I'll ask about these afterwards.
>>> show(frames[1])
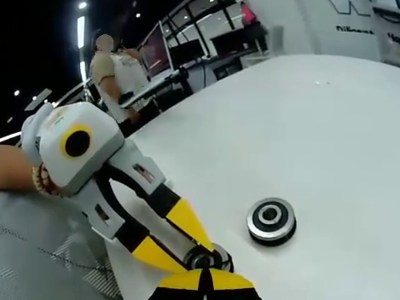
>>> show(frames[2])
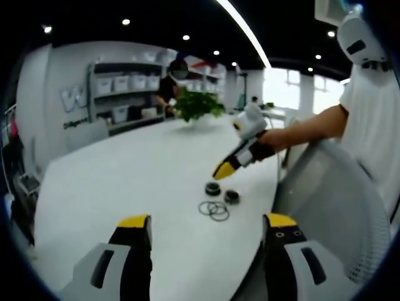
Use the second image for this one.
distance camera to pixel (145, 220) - 9.3 centimeters
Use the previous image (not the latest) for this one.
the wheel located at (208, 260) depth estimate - 12.5 centimeters
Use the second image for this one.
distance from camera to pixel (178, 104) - 89.0 centimeters
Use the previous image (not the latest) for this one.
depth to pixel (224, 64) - 204.5 centimeters
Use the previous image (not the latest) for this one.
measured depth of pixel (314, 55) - 75.4 centimeters
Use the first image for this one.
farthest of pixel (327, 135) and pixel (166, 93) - pixel (166, 93)
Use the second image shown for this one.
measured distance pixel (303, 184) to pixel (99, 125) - 143.5 centimeters
